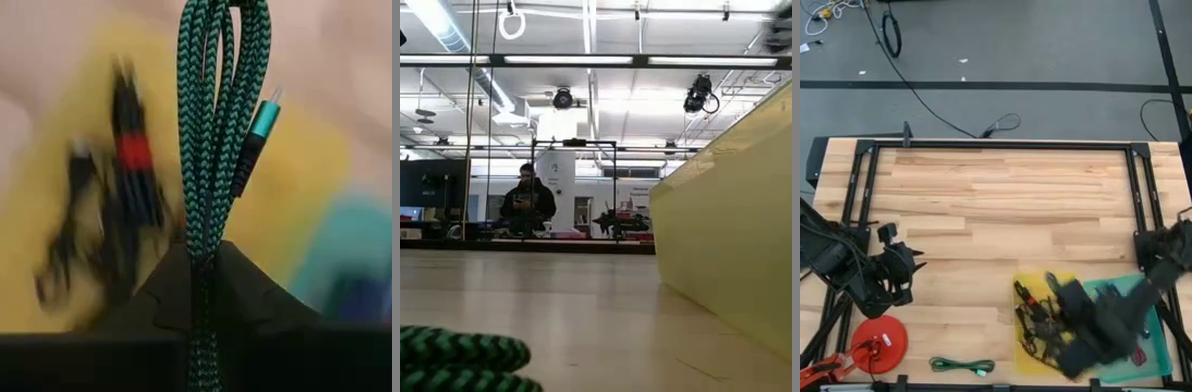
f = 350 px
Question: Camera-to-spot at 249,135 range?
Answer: ~4.2 in

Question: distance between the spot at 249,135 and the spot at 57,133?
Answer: ~8.8 in

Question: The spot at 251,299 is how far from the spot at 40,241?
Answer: ~9.8 in

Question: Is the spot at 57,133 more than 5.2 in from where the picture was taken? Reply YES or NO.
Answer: YES

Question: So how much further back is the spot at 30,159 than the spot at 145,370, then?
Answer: ~9.7 in

